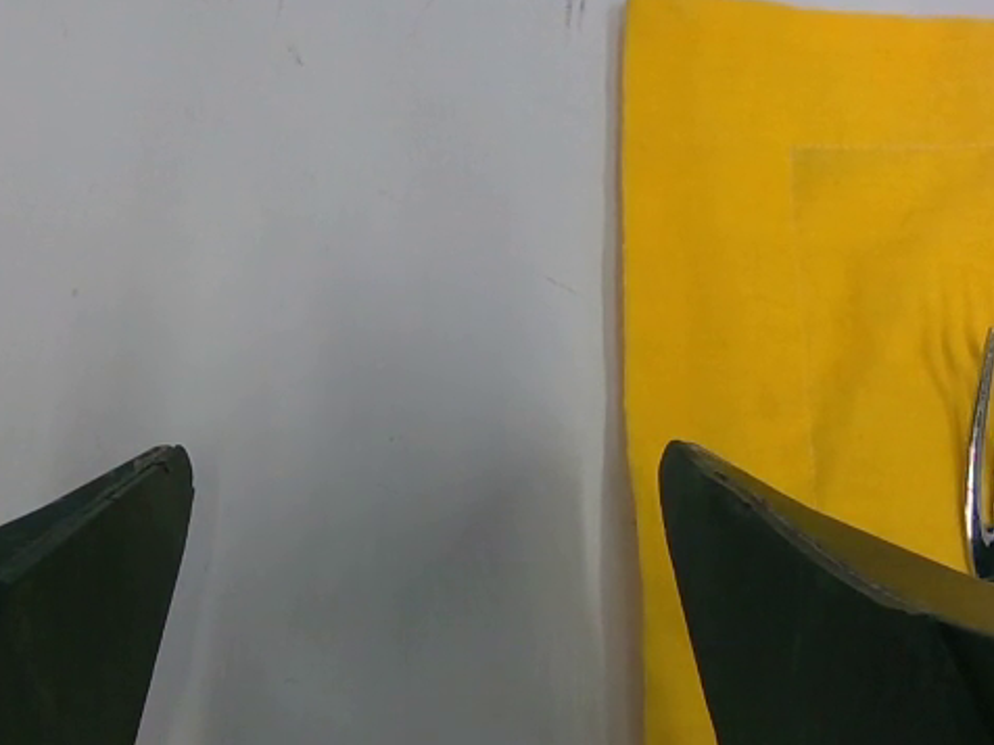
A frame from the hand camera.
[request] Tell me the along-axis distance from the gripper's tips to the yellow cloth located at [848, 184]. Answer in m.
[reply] 0.088 m.
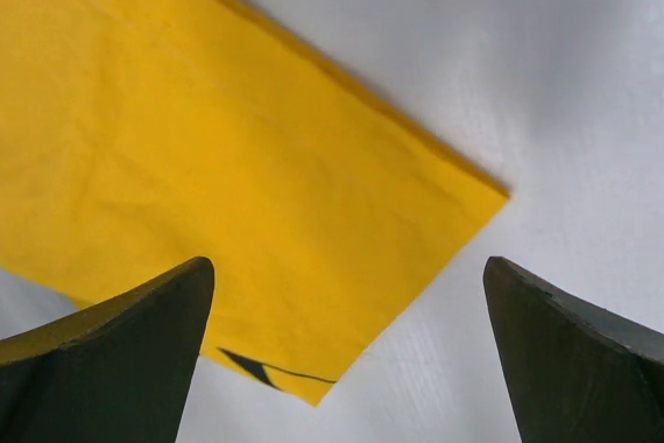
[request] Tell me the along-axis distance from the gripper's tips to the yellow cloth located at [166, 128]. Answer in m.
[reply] 0.118 m.
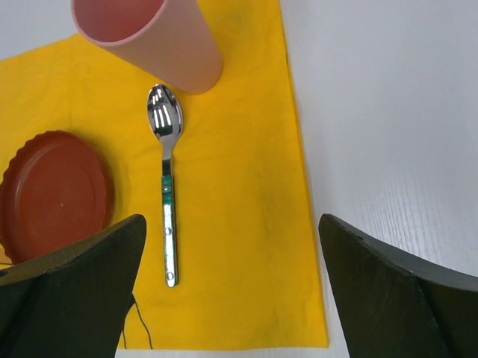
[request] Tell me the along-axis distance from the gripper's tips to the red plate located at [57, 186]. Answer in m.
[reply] 0.148 m.
